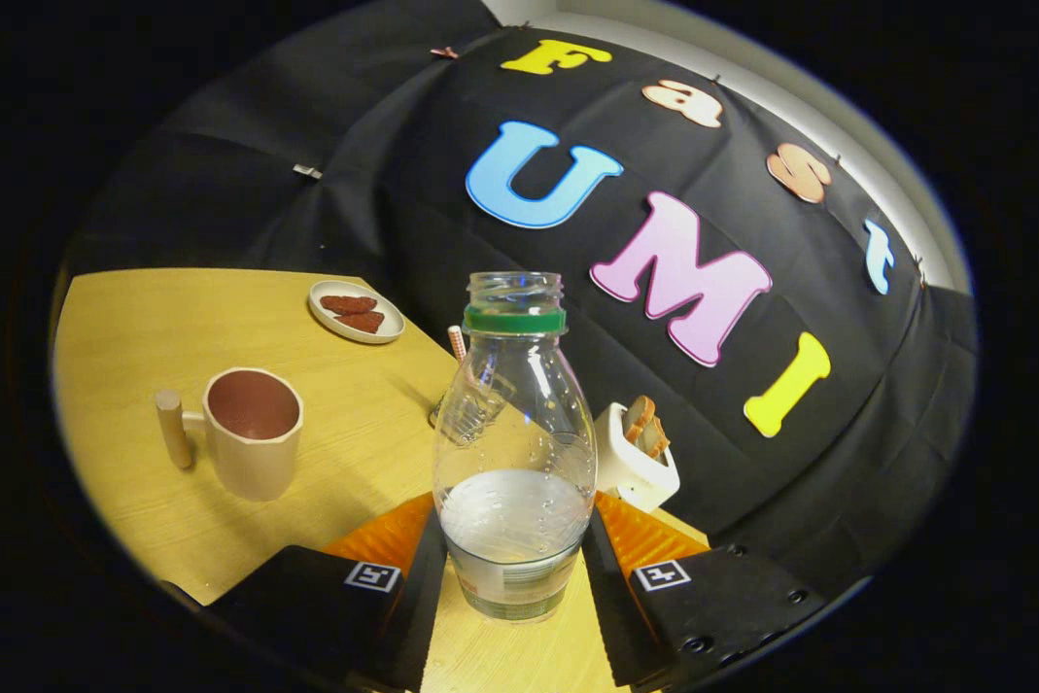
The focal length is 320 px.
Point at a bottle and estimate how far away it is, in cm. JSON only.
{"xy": [515, 435], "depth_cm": 9.2}
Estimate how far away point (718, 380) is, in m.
0.616
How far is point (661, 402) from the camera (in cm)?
65.5
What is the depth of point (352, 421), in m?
0.390
